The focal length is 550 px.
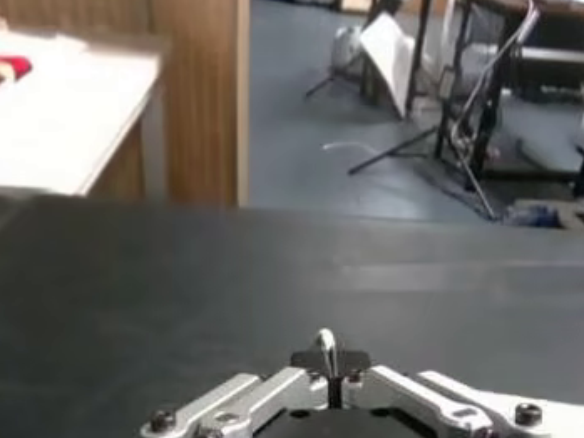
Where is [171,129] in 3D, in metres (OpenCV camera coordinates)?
(-0.240, -0.178, 1.105)

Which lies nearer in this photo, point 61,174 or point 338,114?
point 61,174

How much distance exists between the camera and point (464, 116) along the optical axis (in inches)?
87.58

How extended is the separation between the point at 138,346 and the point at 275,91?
122.01 inches

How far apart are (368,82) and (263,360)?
314.4 cm

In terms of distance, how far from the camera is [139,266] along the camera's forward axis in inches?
14.33

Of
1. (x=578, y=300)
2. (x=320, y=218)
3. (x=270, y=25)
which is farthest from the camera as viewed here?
(x=270, y=25)

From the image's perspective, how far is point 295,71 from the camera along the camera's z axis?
144.46 inches

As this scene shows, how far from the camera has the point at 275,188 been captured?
87.11 inches

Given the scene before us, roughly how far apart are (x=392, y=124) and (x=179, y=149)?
6.665 ft

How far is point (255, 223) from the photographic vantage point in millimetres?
421

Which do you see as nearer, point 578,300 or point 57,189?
point 578,300

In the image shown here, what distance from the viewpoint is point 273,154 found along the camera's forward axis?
2.490 meters

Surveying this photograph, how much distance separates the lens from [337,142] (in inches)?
104.36

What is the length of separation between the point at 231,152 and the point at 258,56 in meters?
3.226

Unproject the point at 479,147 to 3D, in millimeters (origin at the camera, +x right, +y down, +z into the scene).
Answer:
(738, -279, 2144)

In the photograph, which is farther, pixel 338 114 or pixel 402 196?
pixel 338 114

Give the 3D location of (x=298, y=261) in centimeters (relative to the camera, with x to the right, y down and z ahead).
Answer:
(0.5, 2.9, 38.0)

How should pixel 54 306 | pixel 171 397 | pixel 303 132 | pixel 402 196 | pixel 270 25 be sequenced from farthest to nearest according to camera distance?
1. pixel 270 25
2. pixel 303 132
3. pixel 402 196
4. pixel 54 306
5. pixel 171 397

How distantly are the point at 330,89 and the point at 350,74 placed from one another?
25.7cm

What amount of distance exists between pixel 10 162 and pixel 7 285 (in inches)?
7.55

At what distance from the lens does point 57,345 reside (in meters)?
0.299

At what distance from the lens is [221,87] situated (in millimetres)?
871
